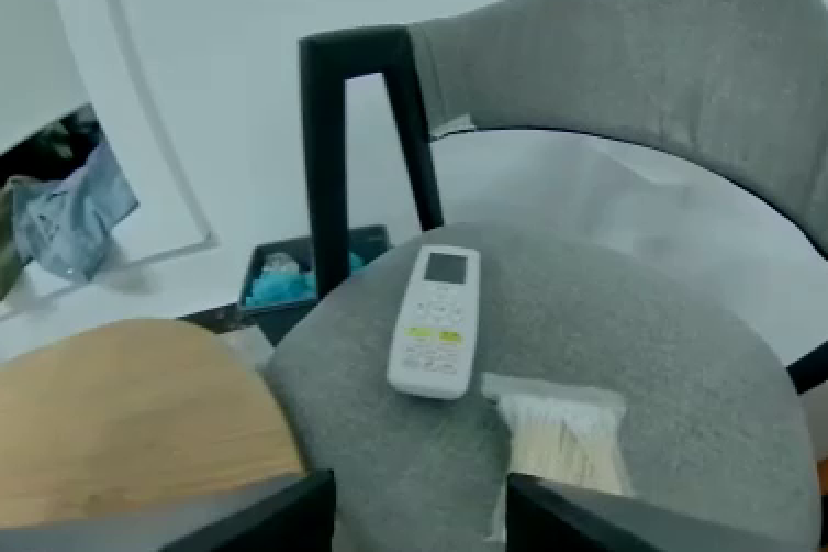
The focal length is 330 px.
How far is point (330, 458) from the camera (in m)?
0.179
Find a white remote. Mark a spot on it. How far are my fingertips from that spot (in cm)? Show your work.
Where the fingertips would meet: pixel (400, 463), depth ~ 10.7 cm
White remote: pixel (433, 322), depth ~ 22.3 cm
Ahead = object depth - fingertip depth = 22.3 - 10.7 = 11.6 cm
Right of the fingertips ~ 1.5 cm
Down from the fingertips ~ -4.3 cm
Straight-line distance = sqrt(ahead**2 + right**2 + down**2) = sqrt(11.6**2 + 1.5**2 + (-4.3)**2) = 12.5 cm
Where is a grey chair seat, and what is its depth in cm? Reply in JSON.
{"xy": [686, 379], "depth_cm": 21.0}
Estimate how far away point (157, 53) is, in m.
0.380
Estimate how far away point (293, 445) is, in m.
0.181
